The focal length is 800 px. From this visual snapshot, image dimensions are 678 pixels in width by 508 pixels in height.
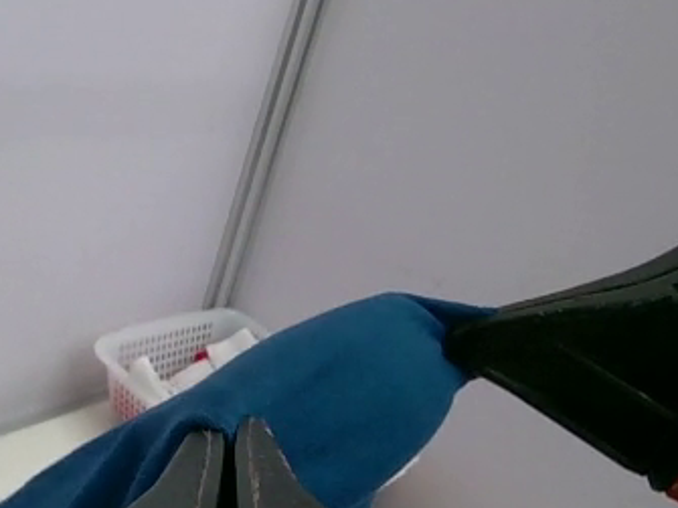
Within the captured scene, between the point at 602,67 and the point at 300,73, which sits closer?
the point at 602,67

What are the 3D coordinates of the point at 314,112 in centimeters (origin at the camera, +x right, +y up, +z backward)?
(-3.7, 16.9, -99.3)

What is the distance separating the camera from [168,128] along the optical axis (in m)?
0.877

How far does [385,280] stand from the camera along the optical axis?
0.969m

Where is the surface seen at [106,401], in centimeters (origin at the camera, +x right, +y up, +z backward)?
(-30.4, -18.9, -98.6)

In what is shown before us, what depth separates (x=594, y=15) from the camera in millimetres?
804

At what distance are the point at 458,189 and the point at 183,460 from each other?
0.804m

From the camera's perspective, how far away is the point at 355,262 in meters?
0.990

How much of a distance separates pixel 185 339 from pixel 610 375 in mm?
826

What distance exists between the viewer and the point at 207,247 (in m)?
1.044

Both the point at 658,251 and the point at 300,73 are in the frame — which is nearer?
the point at 658,251

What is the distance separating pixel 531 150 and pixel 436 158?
0.106m

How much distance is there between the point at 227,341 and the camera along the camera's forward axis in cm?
107.3

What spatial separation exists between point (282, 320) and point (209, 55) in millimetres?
365

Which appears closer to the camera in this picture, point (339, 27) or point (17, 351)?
point (17, 351)

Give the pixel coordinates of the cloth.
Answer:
(326, 383)

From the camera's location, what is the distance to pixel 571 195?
2.734ft

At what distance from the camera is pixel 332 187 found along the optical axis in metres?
0.993
